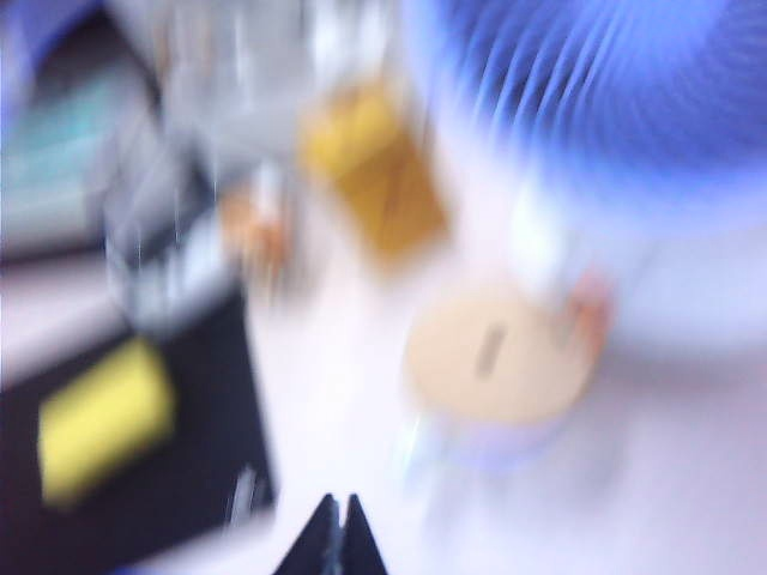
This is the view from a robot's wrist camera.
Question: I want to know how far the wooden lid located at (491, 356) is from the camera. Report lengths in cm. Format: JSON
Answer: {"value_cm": 29.9}

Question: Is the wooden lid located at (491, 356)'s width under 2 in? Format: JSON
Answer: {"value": false}

